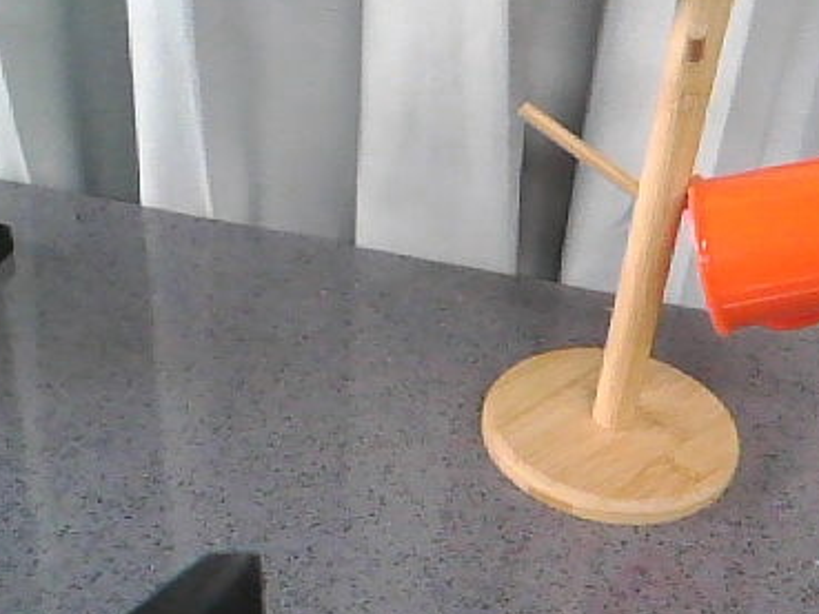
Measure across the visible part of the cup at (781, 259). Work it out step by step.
Physical span ≈ 6.9 cm
Edges: (767, 169), (793, 326)
Apparent span = √((793 − 767)² + (326 − 169)²) = 159 px
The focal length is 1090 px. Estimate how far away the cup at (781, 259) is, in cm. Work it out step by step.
Distance = focal length × physical span / apparent span = 1090 × 6.9 / 159 = 47.3 cm
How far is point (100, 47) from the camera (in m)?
0.663
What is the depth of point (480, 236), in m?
0.671
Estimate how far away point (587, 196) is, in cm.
65.5
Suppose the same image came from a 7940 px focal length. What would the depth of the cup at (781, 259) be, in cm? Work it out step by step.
Distance = focal length × physical span / apparent span = 7940 × 6.9 / 159 = 344.6 cm
